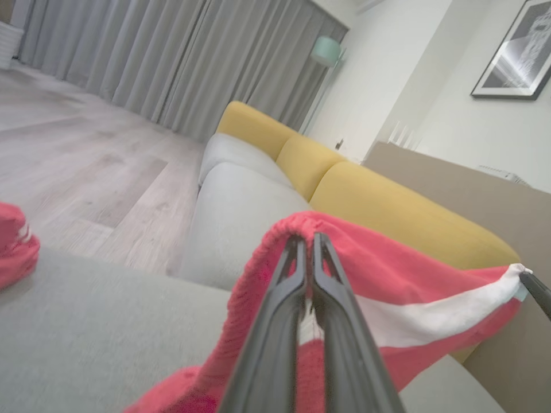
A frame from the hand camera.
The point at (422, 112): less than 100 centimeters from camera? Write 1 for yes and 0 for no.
0
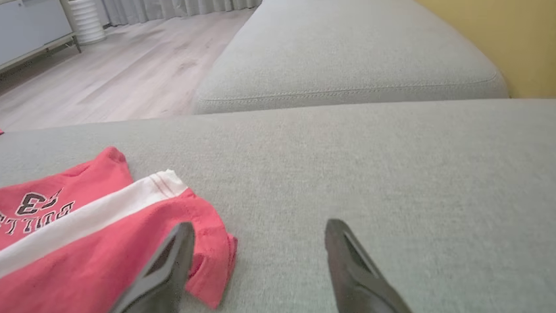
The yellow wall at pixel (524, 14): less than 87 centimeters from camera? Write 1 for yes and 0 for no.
1
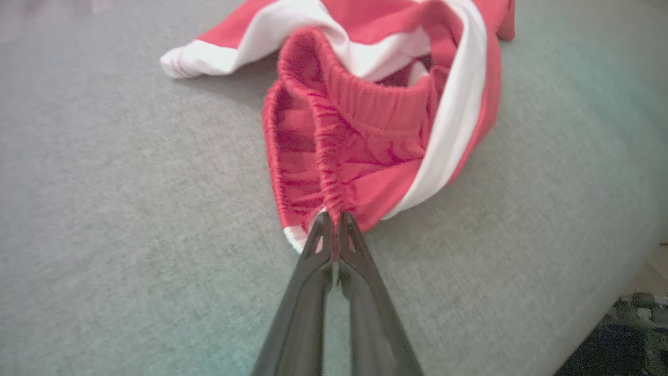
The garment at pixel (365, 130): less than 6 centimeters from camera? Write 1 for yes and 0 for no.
0
